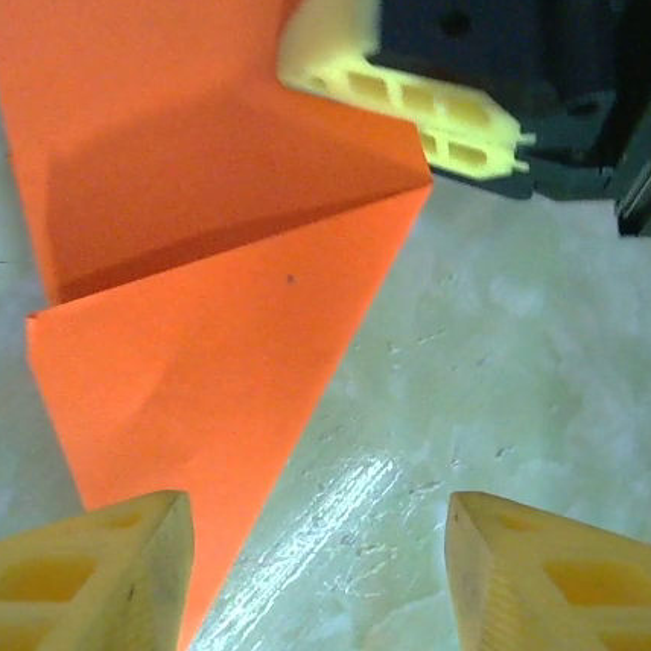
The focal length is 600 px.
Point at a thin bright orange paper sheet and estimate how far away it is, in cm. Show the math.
Pixel: (222, 215)
Edge pixels: (49, 295), (403, 237)
Size in the image = √((403 - 49)² + (295 - 237)²) = 359 px
True size ≈ 8.5 cm
Depth = focal length · true size / size in the image = 600 · 8.5 / 359 = 14.2 cm
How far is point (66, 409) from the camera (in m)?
0.13
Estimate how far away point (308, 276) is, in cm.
13.7
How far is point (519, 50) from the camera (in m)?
0.11
